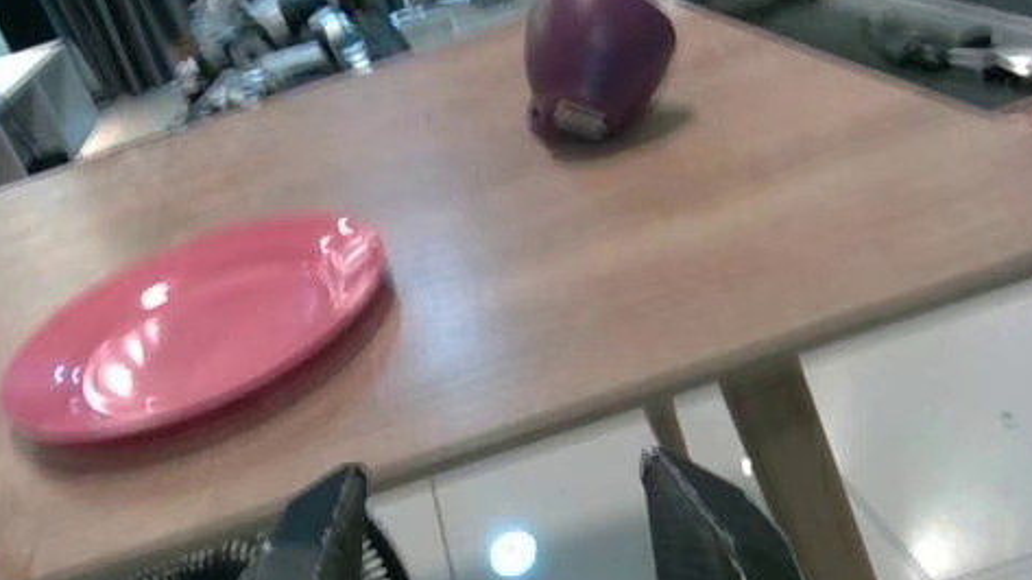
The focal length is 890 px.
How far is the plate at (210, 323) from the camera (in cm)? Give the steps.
Actual span ≈ 20.4 cm
Edges: (4, 409), (383, 252)
Apparent span = √((383 − 4)² + (409 − 252)²) = 410 px
Distance from the camera = focal length × actual span / apparent span = 890 × 20.4 / 410 = 44.3 cm
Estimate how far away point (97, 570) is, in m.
0.335
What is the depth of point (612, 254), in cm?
41.3
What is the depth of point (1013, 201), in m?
0.348
